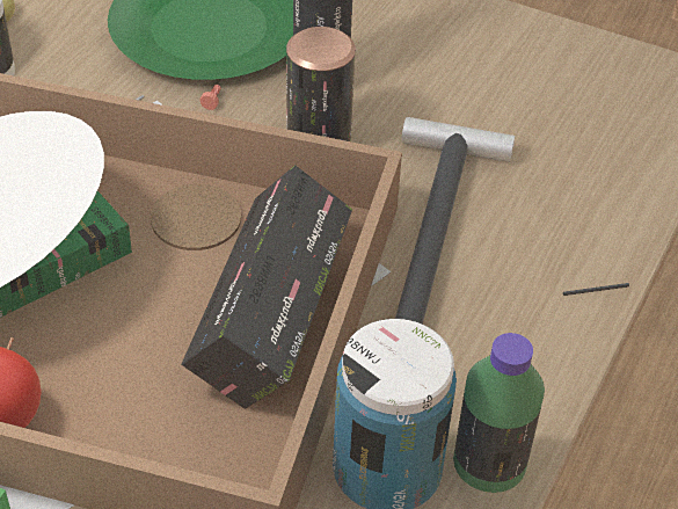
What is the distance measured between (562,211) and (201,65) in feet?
1.37

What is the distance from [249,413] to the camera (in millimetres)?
1098

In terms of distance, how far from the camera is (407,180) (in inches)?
51.37

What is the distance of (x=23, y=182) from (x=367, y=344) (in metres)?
0.39

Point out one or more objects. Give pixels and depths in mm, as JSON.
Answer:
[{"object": "bottle", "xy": [498, 416], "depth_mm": 985}, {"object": "bolt", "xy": [210, 99], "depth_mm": 1358}]

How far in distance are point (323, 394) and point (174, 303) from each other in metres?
0.20

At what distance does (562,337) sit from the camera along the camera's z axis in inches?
46.10

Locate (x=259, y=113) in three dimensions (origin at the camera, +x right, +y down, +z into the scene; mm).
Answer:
(-84, -148, 1369)

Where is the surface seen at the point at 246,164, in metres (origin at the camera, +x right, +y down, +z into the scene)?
(-0.090, -0.088, 1.270)

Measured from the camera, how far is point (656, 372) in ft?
6.39

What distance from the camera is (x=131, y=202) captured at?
126.7 centimetres

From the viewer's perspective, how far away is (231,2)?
149.3cm

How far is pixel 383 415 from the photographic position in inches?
37.35

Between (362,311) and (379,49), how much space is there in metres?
0.39

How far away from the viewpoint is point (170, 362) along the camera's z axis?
1133 mm
